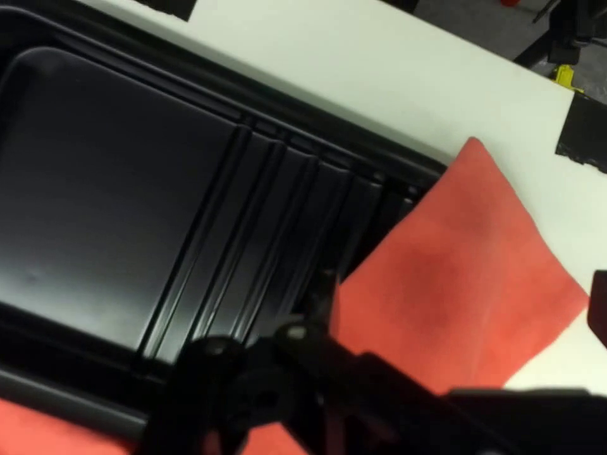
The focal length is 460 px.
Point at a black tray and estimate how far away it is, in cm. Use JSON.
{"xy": [176, 198], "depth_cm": 21.4}
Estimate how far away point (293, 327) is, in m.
0.12
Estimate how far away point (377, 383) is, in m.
0.09
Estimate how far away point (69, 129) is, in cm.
20.8
